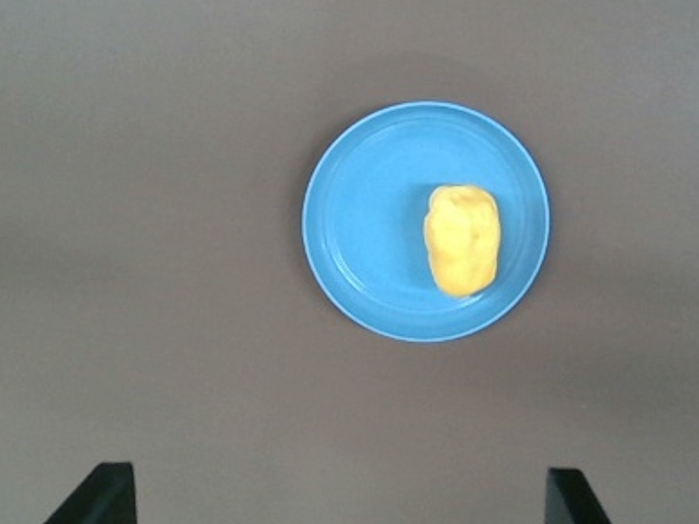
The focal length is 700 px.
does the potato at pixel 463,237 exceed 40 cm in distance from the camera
yes
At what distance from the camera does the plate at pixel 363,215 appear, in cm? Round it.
57 cm
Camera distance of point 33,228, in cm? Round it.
60 cm
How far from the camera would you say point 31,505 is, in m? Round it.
0.68 m
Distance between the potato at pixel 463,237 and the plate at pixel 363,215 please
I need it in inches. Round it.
4 in
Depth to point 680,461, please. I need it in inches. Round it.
24 in
